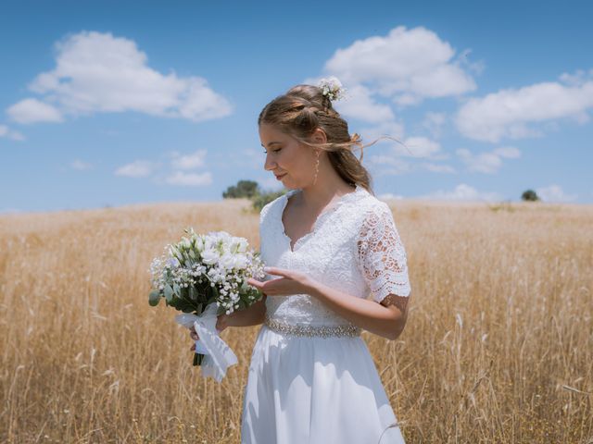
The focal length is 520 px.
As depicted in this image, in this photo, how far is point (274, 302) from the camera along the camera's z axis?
6.28 feet

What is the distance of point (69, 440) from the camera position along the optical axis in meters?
3.05

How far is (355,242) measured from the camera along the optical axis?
1.82 metres

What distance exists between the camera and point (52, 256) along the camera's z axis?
742 cm

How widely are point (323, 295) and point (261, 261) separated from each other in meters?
0.37

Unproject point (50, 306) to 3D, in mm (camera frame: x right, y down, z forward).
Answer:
(-2315, 798, 4938)

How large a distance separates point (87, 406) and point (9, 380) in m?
0.96

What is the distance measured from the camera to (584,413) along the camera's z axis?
9.09 feet

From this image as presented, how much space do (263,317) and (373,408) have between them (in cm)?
54

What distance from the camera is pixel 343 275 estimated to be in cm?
182

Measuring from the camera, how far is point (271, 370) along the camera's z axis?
186cm

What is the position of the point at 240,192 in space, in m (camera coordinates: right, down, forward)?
(-6.53, -3.40, 61.16)

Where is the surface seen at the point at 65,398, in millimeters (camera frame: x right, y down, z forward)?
(-1644, 1255, 3732)

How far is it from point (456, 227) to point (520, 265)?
7930mm

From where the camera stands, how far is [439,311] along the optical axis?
4566 millimetres

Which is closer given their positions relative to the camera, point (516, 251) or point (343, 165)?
point (343, 165)

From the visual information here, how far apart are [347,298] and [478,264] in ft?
16.1

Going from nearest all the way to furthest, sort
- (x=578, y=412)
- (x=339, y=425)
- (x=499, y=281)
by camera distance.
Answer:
(x=339, y=425) → (x=578, y=412) → (x=499, y=281)

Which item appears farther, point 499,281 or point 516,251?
point 516,251

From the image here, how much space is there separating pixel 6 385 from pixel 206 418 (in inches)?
65.7

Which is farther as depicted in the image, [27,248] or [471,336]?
[27,248]

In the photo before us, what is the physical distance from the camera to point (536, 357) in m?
3.71

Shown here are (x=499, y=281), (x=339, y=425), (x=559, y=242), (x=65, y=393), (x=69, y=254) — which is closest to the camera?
(x=339, y=425)
